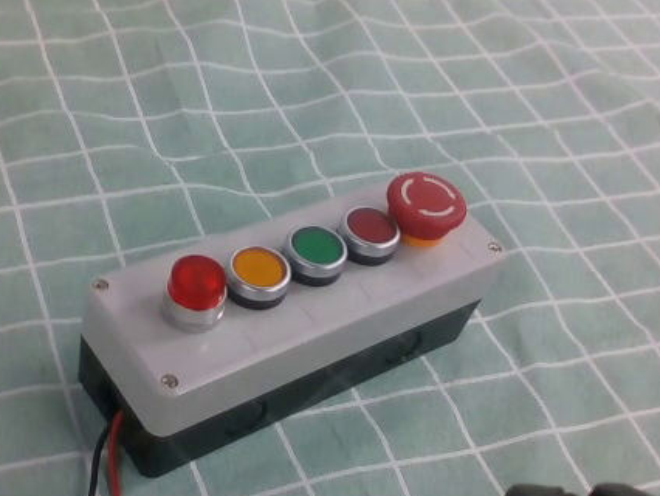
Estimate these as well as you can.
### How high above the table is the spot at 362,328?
5.4 cm.

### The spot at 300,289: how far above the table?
6.5 cm.

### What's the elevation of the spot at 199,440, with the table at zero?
1.8 cm.

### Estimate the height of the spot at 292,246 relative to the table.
7.7 cm.

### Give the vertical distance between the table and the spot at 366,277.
6.5 cm.

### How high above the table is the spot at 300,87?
0.0 cm.

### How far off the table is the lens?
37.2 cm.

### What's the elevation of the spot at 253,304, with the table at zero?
6.9 cm.

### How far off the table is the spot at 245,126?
0.0 cm.

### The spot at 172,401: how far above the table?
6.0 cm.

